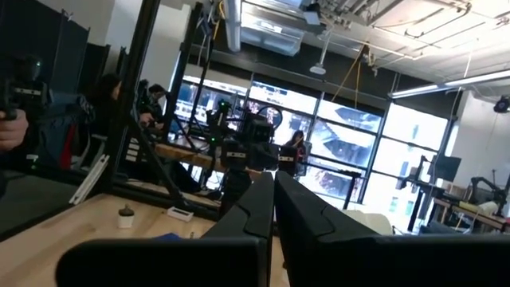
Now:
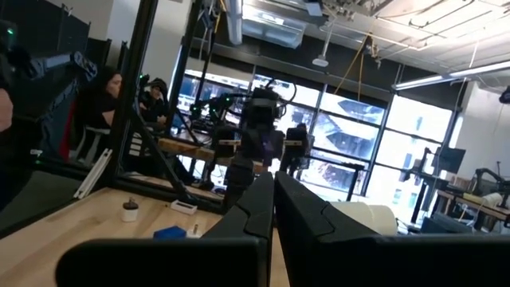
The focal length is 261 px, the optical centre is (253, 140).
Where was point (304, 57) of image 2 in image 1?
[302, 65]
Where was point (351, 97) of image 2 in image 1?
[348, 105]
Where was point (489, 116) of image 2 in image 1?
[484, 125]
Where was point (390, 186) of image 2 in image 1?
[386, 193]
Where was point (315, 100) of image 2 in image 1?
[312, 108]
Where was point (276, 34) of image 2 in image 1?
[274, 42]
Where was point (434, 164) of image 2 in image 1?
[430, 172]
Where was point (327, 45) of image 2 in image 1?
[325, 53]
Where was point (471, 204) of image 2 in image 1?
[467, 212]
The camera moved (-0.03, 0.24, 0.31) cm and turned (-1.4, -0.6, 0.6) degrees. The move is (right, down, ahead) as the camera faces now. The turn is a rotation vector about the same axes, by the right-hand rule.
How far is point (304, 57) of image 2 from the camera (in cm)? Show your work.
Same point in image 1: (302, 65)
Lens distortion: small
With the camera's turn undone = (302, 65) rotated by (1.4, 0.6, -0.6) degrees = (304, 57)
Disparity in x = 304 - 304 = 0 px, too small to triangulate
Depth: about 427.2 cm
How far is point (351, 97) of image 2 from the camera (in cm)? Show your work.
Same point in image 1: (348, 105)
Lens distortion: small
With the camera's turn undone = (348, 105) rotated by (1.4, 0.6, -0.6) degrees = (351, 97)
Disparity in x = 351 - 351 = 0 px, too small to triangulate
Depth: about 429.7 cm
